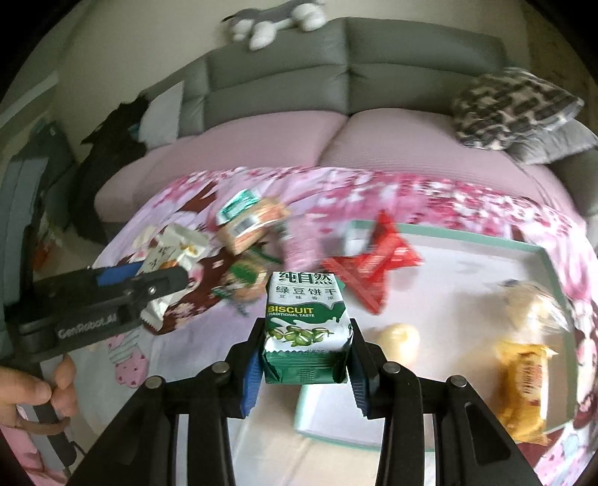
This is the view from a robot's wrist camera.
Could you work out the distance between the surface at x=163, y=353 and the surface at x=246, y=291?
(a) 8.0 cm
(b) 4.9 cm
(c) 13.3 cm
Answer: c
How far off is the surface at x=446, y=378 from whoever took this picture?
(a) 26.5 cm
(b) 15.8 cm
Answer: b
How far into the scene is the surface at x=215, y=79, counting from the camera?
(a) 45.6 cm
(b) 23.0 cm
(c) 90.4 cm
(d) 11.6 cm
Answer: c
Let me know the depth of the surface at x=452, y=197.
(a) 30.8 cm
(b) 20.7 cm
Answer: a
